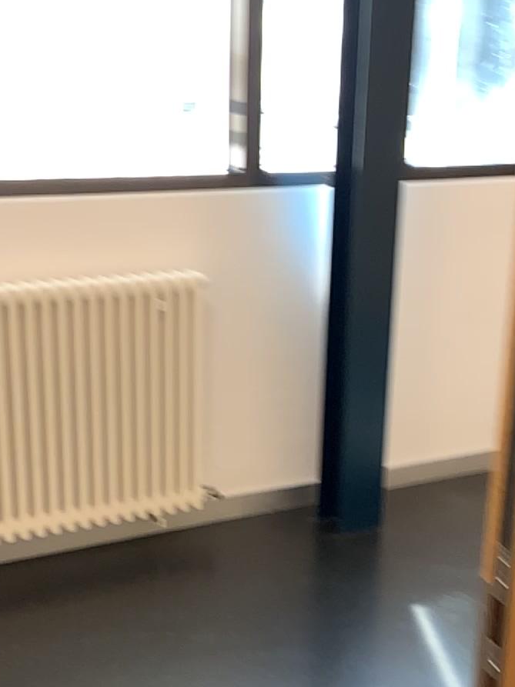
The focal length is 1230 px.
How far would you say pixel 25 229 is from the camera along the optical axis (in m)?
3.51

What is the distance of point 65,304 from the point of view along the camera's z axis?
11.5 ft

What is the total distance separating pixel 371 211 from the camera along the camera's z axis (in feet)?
11.9

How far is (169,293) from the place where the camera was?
12.0 ft

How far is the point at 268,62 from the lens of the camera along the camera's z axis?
12.1 feet

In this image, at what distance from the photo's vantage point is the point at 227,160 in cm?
370

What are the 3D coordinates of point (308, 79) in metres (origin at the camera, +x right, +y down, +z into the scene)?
(0.15, -0.77, 3.71)

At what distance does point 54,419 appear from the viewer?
3571 mm

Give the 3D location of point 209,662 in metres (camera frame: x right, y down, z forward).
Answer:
(-0.12, 0.80, 3.06)

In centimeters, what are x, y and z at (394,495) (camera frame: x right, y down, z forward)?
(48, 53, 429)

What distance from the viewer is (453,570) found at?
364 centimetres

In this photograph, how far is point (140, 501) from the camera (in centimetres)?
377
